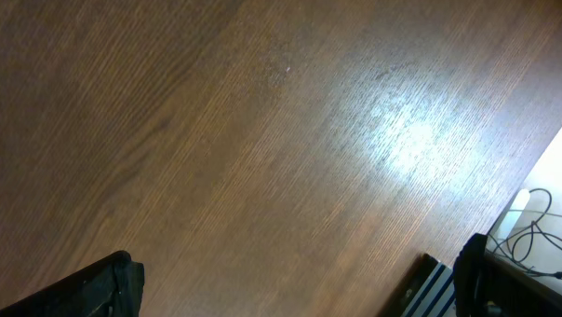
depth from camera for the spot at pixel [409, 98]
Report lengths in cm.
Around 31.2 cm.
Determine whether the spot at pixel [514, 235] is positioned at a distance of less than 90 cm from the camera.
Yes.
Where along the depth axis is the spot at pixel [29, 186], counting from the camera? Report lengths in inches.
About 10.0 in.
